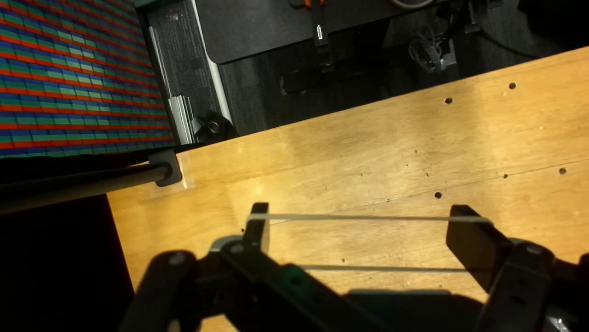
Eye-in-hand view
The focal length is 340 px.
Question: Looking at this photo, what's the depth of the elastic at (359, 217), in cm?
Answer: about 49.3 centimeters

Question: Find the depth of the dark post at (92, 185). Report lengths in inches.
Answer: about 14.9 inches

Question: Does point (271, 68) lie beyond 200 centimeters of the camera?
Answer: no

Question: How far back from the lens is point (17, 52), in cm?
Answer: about 78.0 centimeters

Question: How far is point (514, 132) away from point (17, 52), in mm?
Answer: about 1016 millimeters

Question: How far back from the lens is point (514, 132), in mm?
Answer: about 458 millimeters

